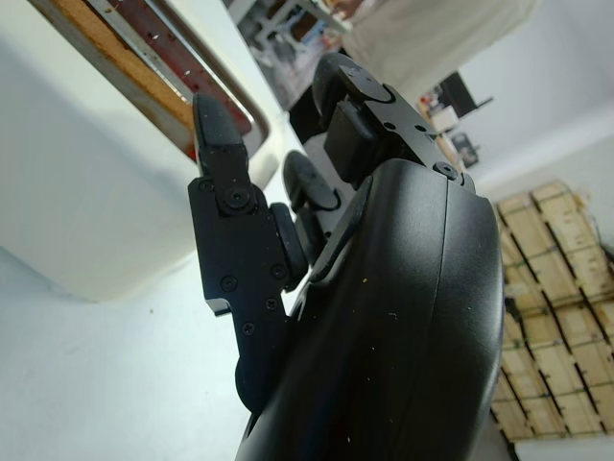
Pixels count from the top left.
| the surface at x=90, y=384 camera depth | 18 cm |
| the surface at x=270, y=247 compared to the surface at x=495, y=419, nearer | the surface at x=270, y=247 |
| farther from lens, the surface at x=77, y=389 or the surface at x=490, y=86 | the surface at x=490, y=86 |
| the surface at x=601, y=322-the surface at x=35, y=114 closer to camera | the surface at x=35, y=114 |
